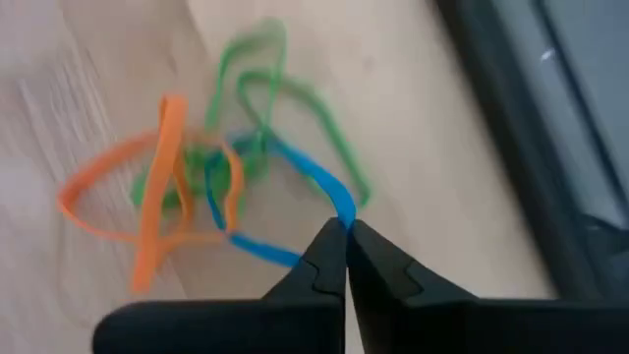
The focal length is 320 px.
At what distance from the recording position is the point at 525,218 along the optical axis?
0.516 ft

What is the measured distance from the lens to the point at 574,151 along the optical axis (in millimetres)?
152

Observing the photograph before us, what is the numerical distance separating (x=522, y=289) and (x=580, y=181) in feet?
0.193

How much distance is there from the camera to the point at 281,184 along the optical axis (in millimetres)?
136

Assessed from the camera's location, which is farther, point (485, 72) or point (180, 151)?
point (485, 72)

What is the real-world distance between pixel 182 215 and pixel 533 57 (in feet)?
0.565

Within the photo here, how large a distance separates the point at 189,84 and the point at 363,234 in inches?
3.75

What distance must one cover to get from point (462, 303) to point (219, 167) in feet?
0.360

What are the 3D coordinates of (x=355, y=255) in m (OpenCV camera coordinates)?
(0.010, 0.020, 0.084)

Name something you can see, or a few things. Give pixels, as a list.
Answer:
- blue rubber band (294, 182)

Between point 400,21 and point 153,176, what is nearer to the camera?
point 153,176

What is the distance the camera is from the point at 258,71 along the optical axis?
13.7 centimetres

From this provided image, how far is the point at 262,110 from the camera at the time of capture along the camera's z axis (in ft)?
0.448

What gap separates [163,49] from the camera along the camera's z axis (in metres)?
0.131

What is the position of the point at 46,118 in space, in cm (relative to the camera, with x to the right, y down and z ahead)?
(-10.4, -2.3, 12.1)

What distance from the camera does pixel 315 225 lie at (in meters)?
0.138

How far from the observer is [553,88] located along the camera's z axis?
0.151 m

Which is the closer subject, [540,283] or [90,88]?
[90,88]
